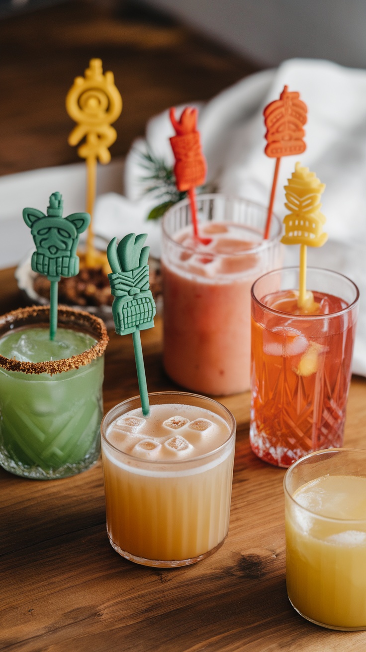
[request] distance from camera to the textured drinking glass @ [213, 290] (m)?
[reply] ~0.835 m.
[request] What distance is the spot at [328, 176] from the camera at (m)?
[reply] ~1.076 m.
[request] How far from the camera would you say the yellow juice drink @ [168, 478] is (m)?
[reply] ~0.686 m.
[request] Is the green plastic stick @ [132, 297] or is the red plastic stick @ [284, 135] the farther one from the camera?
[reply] The red plastic stick.
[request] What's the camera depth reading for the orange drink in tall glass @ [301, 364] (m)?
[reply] ~0.765 m.
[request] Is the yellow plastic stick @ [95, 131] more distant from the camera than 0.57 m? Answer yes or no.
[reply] Yes.
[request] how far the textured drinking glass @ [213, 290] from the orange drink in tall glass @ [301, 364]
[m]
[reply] ~0.100 m.
